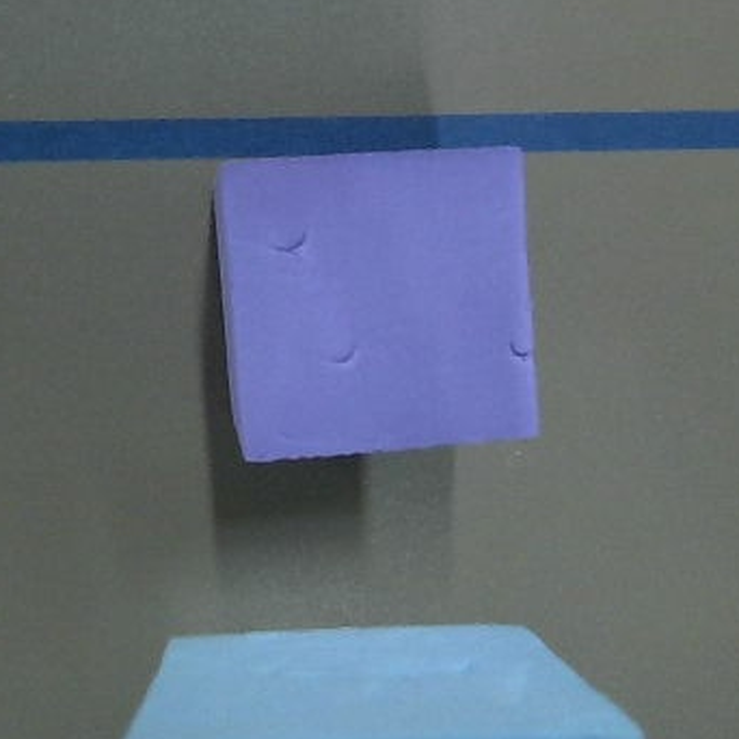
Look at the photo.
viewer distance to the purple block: 19.8cm
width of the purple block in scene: 6.2cm
